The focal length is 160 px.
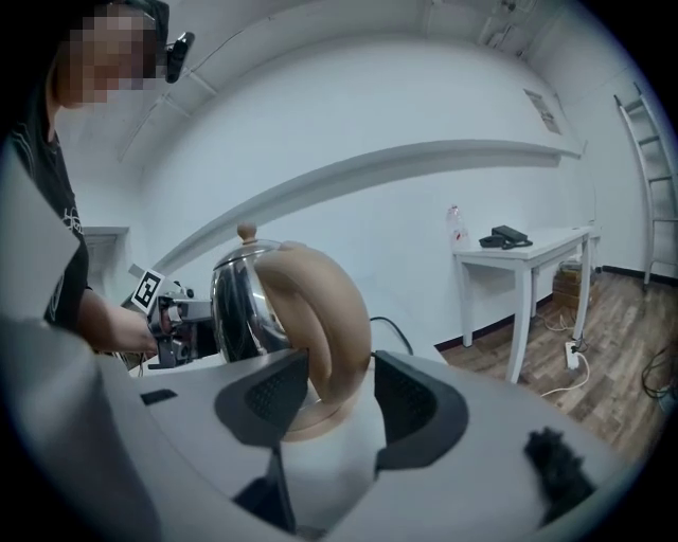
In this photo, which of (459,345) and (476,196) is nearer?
(476,196)

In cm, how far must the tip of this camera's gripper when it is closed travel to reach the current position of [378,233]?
98.3

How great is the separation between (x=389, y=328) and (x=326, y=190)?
98.3 cm

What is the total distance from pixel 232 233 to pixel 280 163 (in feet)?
2.205

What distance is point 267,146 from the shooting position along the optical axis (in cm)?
87.5

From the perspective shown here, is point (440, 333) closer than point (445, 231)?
No

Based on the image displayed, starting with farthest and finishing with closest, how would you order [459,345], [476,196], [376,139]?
1. [459,345]
2. [476,196]
3. [376,139]

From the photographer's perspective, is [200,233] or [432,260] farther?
[200,233]

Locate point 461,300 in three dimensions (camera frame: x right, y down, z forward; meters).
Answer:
(0.878, 0.213, 0.996)

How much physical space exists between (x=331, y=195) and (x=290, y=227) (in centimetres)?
35.4

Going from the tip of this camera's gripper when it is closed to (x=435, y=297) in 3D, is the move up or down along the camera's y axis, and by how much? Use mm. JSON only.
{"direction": "down", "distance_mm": 139}

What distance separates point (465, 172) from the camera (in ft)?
2.833

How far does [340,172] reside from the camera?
0.956 m

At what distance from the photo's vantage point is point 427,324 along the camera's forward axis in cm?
105.9

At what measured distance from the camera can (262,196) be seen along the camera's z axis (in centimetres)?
96.5

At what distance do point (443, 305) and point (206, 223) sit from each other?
189.9 centimetres

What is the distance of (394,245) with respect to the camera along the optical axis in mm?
1007

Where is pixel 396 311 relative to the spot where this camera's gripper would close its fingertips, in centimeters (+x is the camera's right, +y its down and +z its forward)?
(14.9, 5.1, 28.1)

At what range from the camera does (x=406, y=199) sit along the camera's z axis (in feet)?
3.131

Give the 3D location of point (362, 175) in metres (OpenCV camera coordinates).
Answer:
(0.145, -0.638, 0.965)

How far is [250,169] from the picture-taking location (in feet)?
2.985

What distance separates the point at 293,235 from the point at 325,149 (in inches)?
23.48

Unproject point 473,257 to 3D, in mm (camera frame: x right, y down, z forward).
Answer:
(762, -76, 768)

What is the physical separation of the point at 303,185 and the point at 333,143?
1.108 ft

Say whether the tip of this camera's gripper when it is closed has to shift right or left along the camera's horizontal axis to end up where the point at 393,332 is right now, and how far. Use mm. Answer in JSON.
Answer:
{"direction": "right", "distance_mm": 111}

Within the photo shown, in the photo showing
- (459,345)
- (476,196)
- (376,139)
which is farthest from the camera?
(459,345)

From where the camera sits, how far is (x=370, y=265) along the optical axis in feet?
3.426
